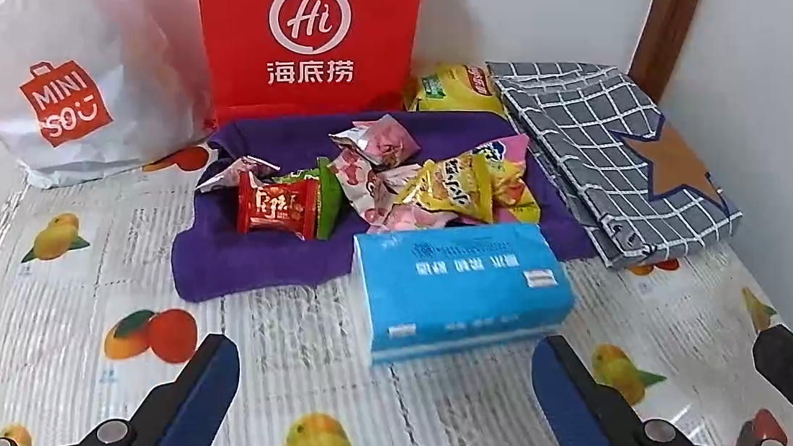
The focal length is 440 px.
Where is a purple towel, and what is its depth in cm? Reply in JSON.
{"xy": [214, 261], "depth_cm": 32.9}
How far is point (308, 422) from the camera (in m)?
0.276
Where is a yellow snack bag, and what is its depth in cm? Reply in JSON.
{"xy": [455, 85], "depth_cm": 55.1}
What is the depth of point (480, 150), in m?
0.422
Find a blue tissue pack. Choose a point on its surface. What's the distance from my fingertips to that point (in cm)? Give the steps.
Where the fingertips would meet: at (384, 339), depth ≈ 13.1 cm
Blue tissue pack: at (447, 290), depth ≈ 29.7 cm
Forward = object depth - fingertip depth = 29.7 - 13.1 = 16.6 cm
Right of the fingertips ≈ 4.3 cm
Down from the fingertips ≈ 1.0 cm
Total distance = sqrt(forward^2 + right^2 + down^2) = sqrt(16.6^2 + 4.3^2 + 1.0^2) = 17.2 cm
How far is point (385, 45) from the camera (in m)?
0.450
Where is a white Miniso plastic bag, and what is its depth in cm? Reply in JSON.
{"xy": [70, 78], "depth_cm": 34.0}
